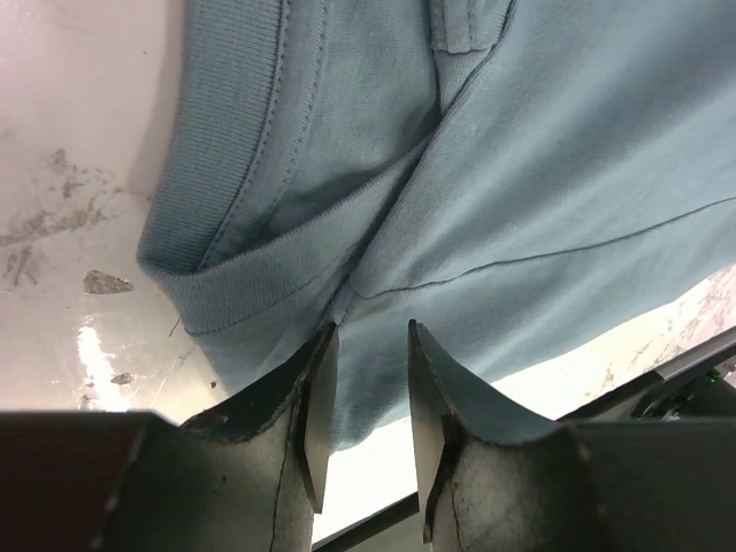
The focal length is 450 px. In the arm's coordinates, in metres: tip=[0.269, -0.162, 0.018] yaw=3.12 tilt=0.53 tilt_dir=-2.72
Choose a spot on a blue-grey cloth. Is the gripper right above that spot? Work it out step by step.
Blue-grey cloth: pixel (504, 173)
Where the gripper would land: (359, 321)
Error right in the image ~ 0.048 m
Error up in the image ~ 0.046 m
Image right, in the arm's axes = (cos(yaw), sin(yaw)) = (cos(3.12), sin(3.12)) = (-1.000, 0.022)
Image up, in the arm's axes = (-sin(yaw), cos(yaw)) = (-0.022, -1.000)
Move = error right * image right + error up * image up = 0.048 * (-1.000, 0.022) + 0.046 * (-0.022, -1.000) = (-0.049, -0.045) m
Goal = tip + move = (0.269, -0.162) + (-0.049, -0.045) = (0.220, -0.207) m
Distance to move = sqrt((-0.049)**2 + (-0.045)**2) = 0.067 m
Lined up (within 0.02 m)? 0.067 >= 0.02, so no
